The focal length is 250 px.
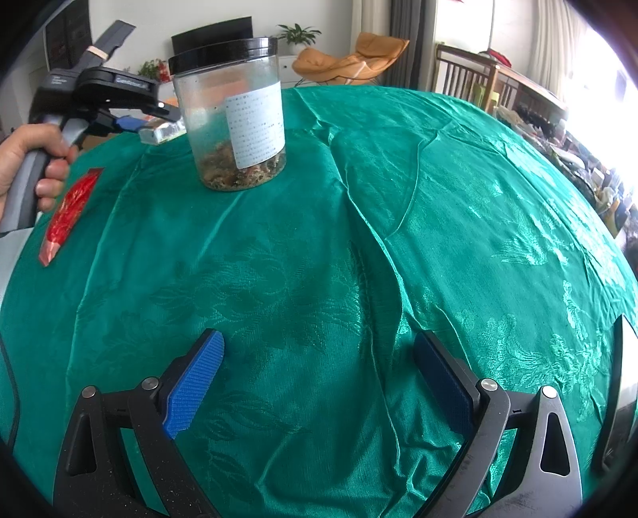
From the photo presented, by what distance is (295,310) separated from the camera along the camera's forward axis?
12.2cm

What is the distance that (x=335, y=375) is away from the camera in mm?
102

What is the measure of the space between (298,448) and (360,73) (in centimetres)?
185.0

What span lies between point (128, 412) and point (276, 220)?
0.14 m

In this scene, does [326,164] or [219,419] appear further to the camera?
[326,164]

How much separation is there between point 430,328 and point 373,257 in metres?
0.05

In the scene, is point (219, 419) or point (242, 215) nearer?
point (219, 419)

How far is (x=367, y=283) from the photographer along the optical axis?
0.13 m

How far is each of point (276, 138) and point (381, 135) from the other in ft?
0.44

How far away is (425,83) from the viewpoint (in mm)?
1632

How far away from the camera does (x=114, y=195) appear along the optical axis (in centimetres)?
20.0

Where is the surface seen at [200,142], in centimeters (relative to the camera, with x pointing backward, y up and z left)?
(-15.0, 8.9, 8.4)

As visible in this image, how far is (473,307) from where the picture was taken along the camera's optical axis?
12.0 centimetres

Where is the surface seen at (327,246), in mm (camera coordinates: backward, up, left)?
(-146, 10, -7)

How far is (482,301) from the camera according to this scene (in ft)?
0.40

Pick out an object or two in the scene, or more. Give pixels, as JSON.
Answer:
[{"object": "red packet", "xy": [72, 211]}, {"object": "clear jar", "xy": [229, 116]}]

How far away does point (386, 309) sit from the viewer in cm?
11.7

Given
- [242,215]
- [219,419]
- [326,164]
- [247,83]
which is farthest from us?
[326,164]
